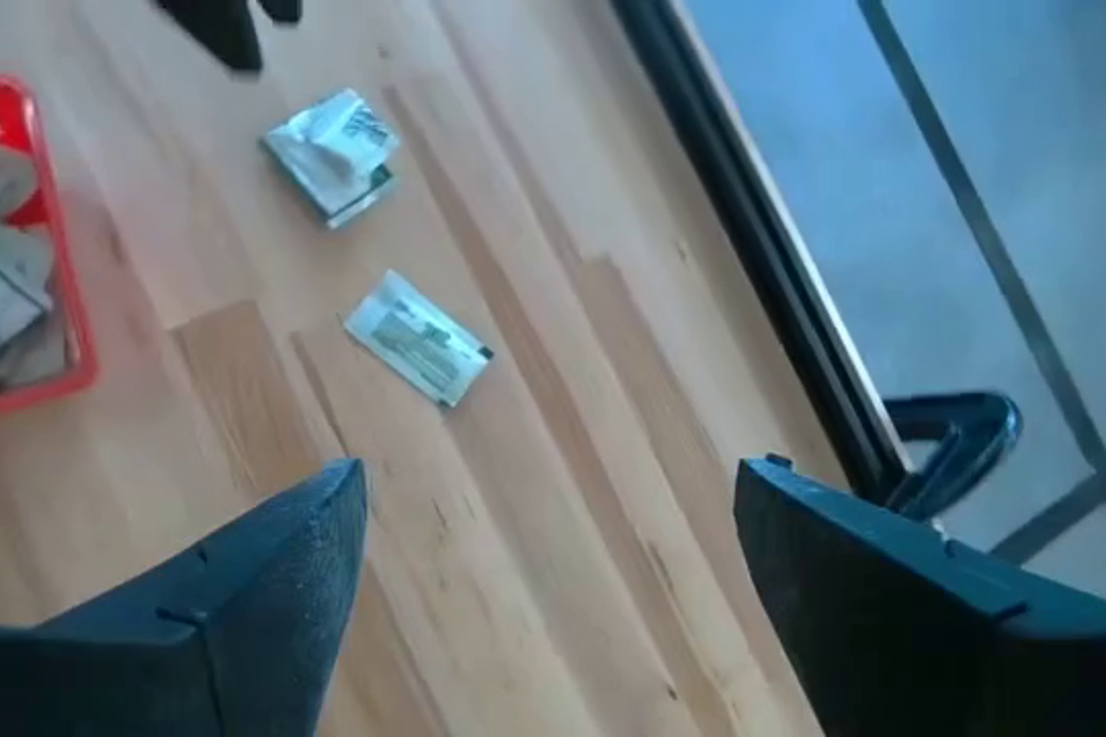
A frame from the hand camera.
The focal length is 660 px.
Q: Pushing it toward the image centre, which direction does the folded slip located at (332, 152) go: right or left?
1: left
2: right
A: 2: right
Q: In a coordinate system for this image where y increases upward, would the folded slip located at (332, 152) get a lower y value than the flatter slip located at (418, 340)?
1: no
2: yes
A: 1: no
